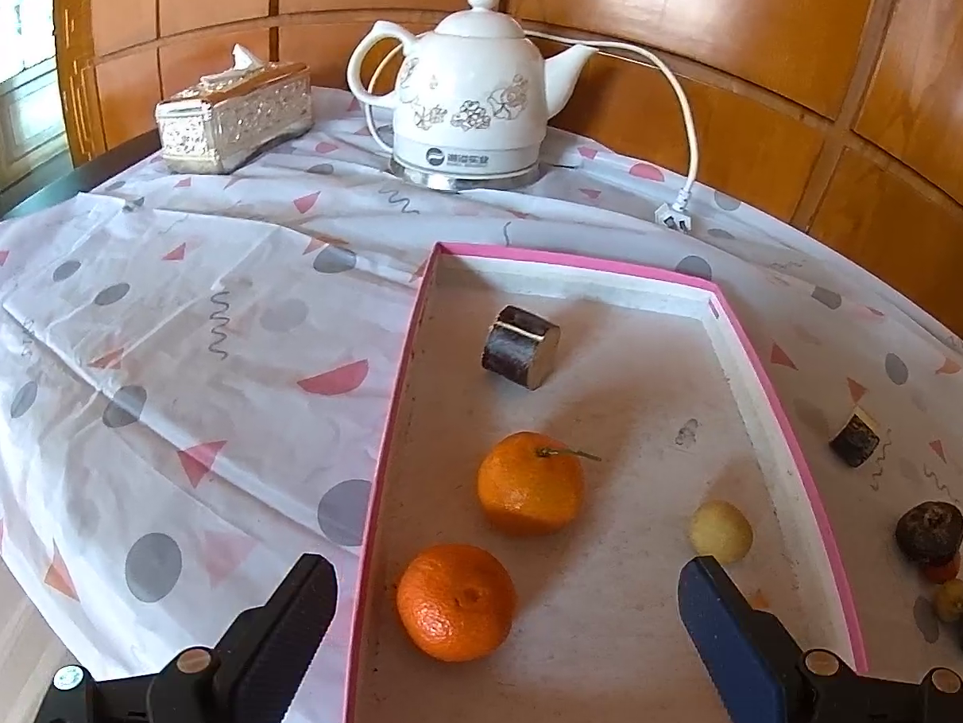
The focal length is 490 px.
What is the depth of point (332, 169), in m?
0.430
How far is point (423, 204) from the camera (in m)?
0.376
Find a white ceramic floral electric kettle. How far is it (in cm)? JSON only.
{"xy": [467, 91], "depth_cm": 35.0}
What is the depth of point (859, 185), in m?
0.381
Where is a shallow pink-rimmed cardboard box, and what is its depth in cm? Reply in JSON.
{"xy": [643, 413], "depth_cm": 25.2}
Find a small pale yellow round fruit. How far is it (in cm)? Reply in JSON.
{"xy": [721, 530], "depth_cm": 18.6}
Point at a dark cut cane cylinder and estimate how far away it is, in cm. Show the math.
Pixel: (520, 345)
Edge pixels: (507, 379), (536, 315)
Apparent size = √((536 - 507)² + (379 - 315)²) = 70 px
Real size ≈ 3.4 cm
Distance = focal length × real size / apparent size = 490 × 3.4 / 70 = 23.8 cm
